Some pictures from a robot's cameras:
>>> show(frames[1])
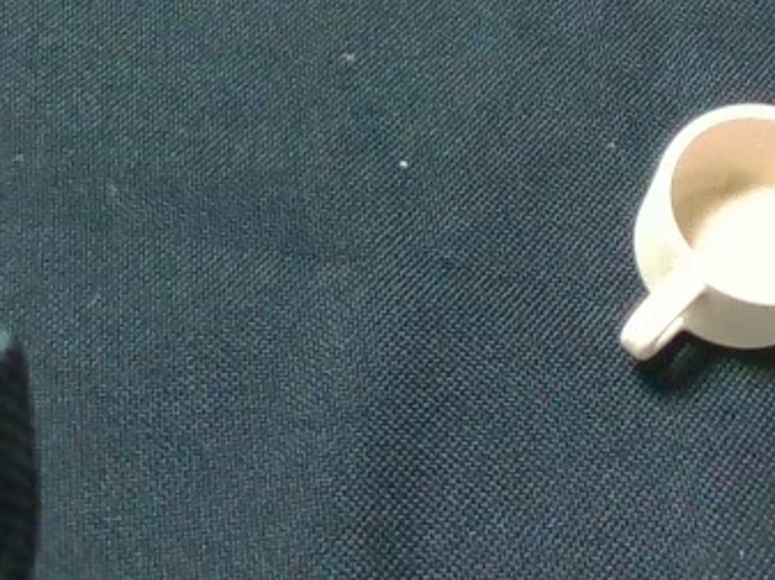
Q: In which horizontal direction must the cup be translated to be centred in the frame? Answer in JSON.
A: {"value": "left"}
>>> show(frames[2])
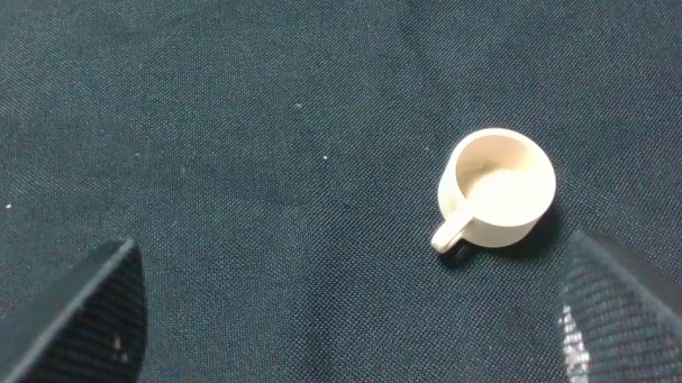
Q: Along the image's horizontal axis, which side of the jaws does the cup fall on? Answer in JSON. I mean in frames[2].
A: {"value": "right"}
